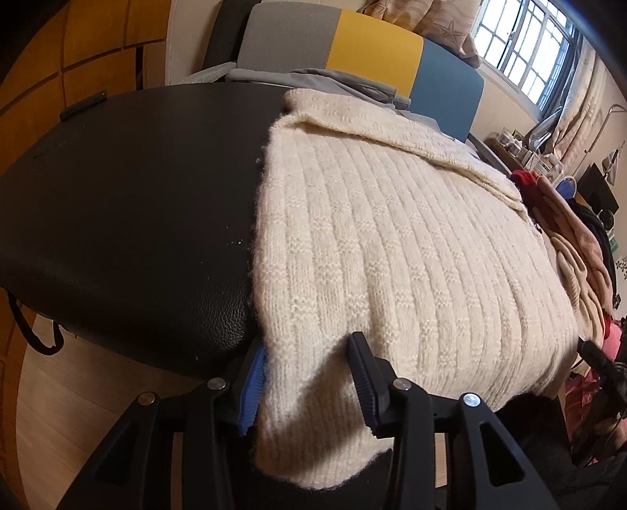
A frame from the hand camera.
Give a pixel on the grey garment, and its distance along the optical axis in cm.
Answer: 336,75, 67.8 cm
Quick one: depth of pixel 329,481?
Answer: Roughly 9.5 cm
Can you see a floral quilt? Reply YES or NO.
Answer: NO
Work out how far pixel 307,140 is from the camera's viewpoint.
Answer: Roughly 22.6 cm
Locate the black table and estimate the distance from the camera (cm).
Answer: 137,204, 15.3 cm
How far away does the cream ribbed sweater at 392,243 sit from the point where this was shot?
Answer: Roughly 16.2 cm
